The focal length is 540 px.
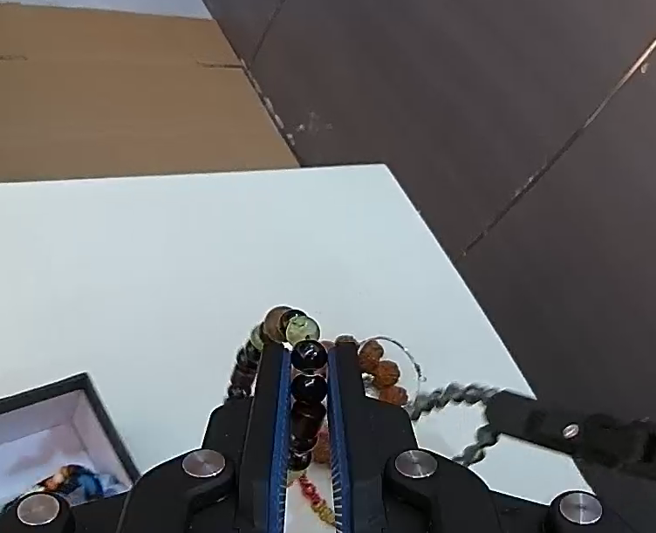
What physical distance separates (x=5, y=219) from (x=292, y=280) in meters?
0.197

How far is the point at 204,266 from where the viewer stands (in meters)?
0.345

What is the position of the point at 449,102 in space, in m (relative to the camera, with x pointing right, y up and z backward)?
(0.205, 0.269, -0.849)

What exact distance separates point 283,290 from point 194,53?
1083mm

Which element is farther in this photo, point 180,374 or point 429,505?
point 180,374

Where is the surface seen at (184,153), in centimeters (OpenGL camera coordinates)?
(-28.8, 22.5, -103.4)

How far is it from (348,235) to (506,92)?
1.604ft

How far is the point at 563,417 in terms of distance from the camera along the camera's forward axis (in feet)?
0.627

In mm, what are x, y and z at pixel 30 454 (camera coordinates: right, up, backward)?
(-142, -94, -220)

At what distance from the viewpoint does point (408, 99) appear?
91.7 cm

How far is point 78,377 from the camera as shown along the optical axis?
20.6cm

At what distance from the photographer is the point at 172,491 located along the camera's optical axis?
6.9 cm

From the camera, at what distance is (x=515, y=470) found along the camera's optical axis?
1.180 ft

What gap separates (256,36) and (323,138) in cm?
37.7

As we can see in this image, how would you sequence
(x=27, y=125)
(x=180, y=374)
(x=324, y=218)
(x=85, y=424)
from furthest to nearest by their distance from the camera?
(x=27, y=125) → (x=324, y=218) → (x=180, y=374) → (x=85, y=424)

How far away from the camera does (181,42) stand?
4.105 feet

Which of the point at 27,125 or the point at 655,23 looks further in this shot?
the point at 27,125

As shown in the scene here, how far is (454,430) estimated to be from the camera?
1.185 ft

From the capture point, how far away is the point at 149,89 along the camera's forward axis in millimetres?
1094

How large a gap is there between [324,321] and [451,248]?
1.880ft

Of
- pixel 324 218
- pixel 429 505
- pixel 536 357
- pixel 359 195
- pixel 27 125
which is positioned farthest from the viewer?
pixel 27 125

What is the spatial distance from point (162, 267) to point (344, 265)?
0.459 ft
